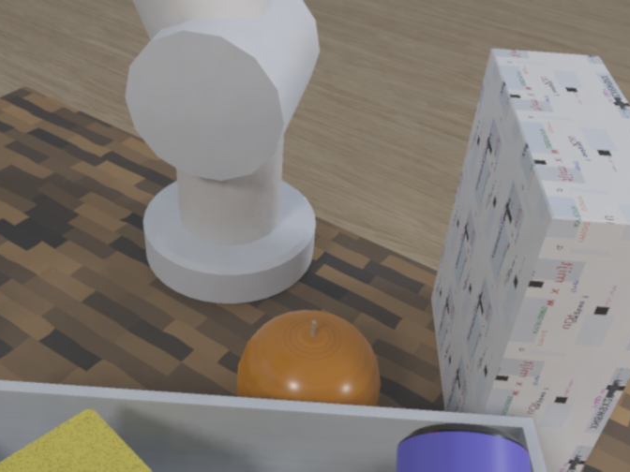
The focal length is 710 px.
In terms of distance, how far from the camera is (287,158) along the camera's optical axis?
2041 mm

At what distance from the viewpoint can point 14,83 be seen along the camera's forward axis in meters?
2.28

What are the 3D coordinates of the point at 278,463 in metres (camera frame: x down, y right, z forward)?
(0.120, -0.019, 0.373)

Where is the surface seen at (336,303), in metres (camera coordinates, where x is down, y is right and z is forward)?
(0.049, 0.015, 0.513)

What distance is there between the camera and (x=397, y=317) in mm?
507

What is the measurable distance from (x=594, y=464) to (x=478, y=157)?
0.19 metres

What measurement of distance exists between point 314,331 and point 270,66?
0.15m

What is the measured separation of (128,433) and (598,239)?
9.53 inches

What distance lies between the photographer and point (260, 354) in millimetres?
384

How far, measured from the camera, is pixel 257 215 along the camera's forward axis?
0.49 metres

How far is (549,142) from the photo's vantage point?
0.32 meters

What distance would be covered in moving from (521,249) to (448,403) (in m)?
0.15

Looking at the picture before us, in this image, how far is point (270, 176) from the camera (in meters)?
0.48

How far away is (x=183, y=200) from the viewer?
0.50 meters

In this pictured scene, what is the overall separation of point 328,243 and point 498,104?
22.1 centimetres

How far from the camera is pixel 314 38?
1.575ft

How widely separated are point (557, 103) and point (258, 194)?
0.21 meters

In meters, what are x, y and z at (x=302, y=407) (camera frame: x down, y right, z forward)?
(0.084, -0.006, 0.347)
